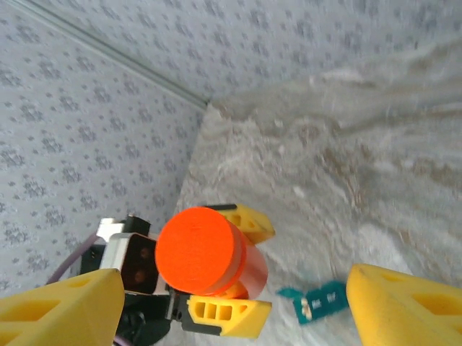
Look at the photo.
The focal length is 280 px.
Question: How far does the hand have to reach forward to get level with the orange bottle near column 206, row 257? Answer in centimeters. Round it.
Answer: Roughly 6 cm ahead of the tips.

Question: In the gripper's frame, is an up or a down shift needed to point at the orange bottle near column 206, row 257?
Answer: Go down.

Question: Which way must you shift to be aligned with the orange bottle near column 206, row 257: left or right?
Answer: The orange bottle near column 206, row 257? left.

